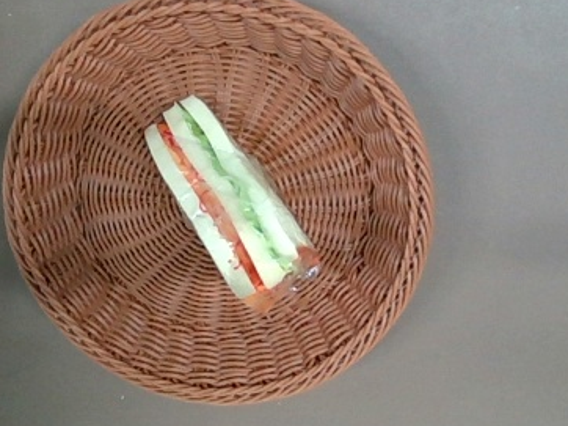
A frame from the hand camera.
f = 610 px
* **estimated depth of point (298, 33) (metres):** 0.38
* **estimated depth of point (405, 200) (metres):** 0.41
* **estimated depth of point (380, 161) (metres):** 0.43
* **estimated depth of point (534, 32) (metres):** 0.43
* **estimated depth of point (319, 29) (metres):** 0.38
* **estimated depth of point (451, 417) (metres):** 0.51
